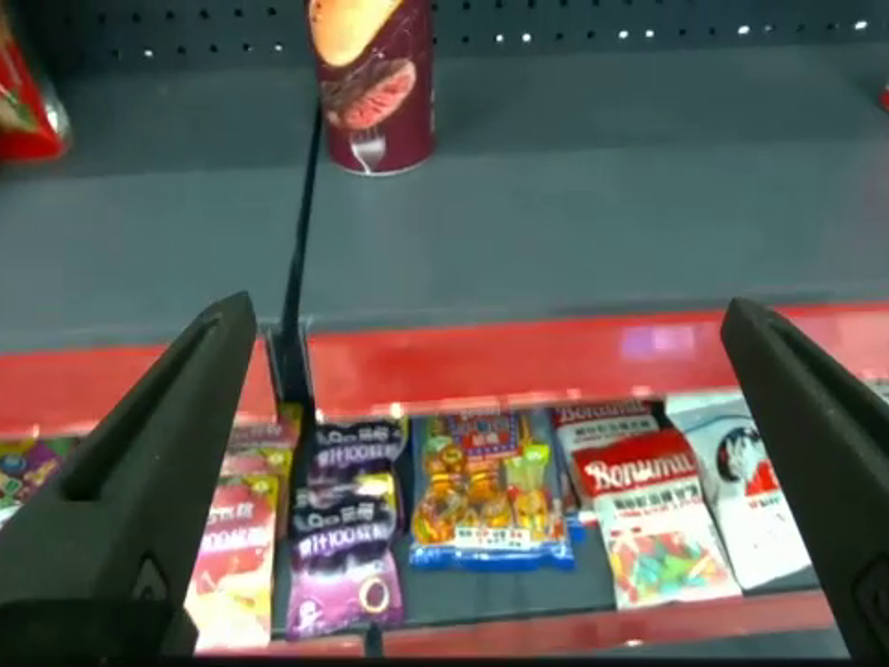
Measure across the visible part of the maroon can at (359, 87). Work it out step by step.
Real span ≈ 6.2 cm
Edges: (318, 88), (431, 86)
Span in the image = √((431 − 318)² + (88 − 86)²) = 113 px
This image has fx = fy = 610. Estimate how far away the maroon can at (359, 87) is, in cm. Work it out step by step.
Distance = focal length × real span / span in the image = 610 × 6.2 / 113 = 33.5 cm
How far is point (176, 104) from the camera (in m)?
0.426
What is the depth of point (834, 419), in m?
0.091
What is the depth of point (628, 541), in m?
0.600
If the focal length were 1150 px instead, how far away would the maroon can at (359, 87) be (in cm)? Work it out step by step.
Distance = focal length × real span / span in the image = 1150 × 6.2 / 113 = 63.1 cm
